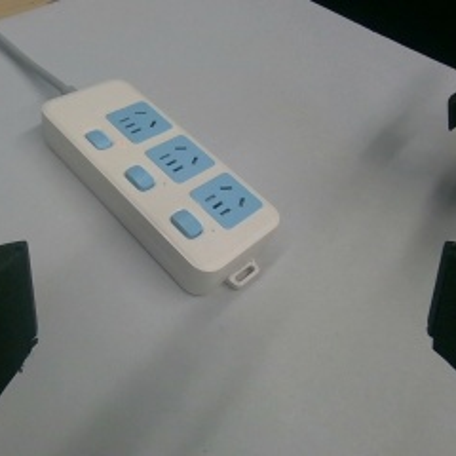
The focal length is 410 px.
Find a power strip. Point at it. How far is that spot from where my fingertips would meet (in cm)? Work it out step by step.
Where the fingertips would meet: pixel (229, 255), depth ≈ 11.4 cm
Power strip: pixel (160, 179), depth ≈ 24.9 cm
Forward = object depth - fingertip depth = 24.9 - 11.4 = 13.5 cm
Right of the fingertips ≈ -3.0 cm
Down from the fingertips ≈ -3.7 cm
Distance = √(forward² + right² + down²) = √(13.5² + (-3.0)² + (-3.7)²) = 14.3 cm
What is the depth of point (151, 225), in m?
0.230
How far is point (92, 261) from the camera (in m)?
0.241
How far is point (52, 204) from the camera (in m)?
0.260
